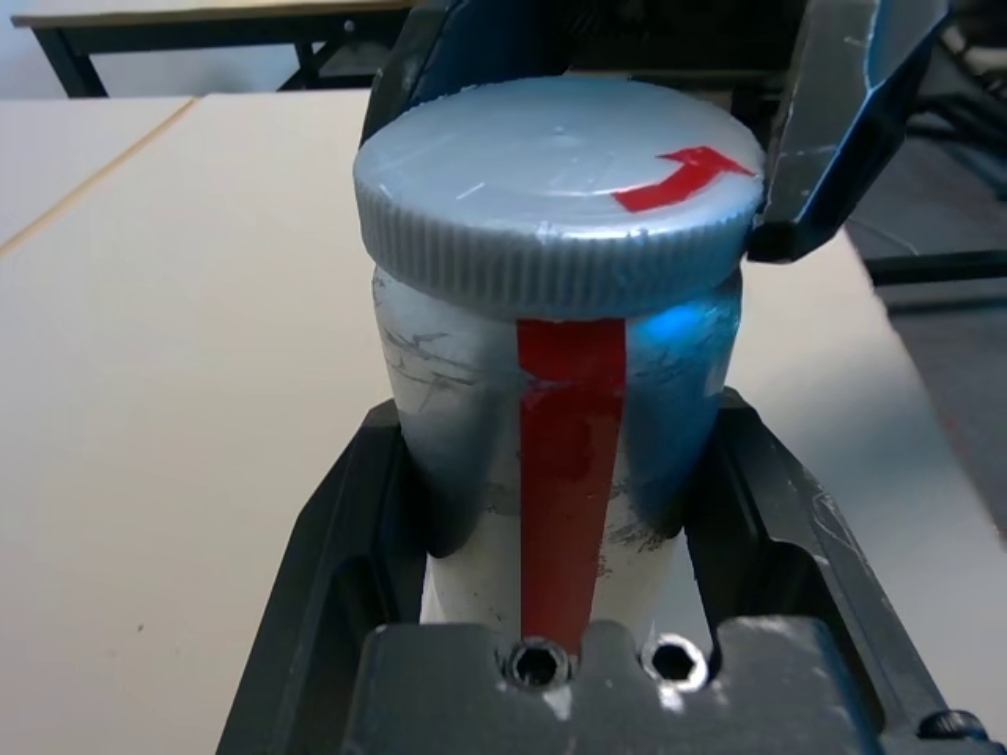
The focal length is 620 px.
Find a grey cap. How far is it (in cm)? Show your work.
Pixel: (564, 197)
Edges: (357, 197), (760, 197)
Apparent span = 760 - 357 = 403 px
Actual span ~ 4.8 cm
Distance from the camera = focal length * actual span / apparent span = 620 * 4.8 / 403 = 7.4 cm
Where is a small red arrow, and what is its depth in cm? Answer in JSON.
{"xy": [704, 164], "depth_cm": 7.5}
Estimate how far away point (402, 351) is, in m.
0.082
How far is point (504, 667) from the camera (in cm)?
6.2
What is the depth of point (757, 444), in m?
0.093
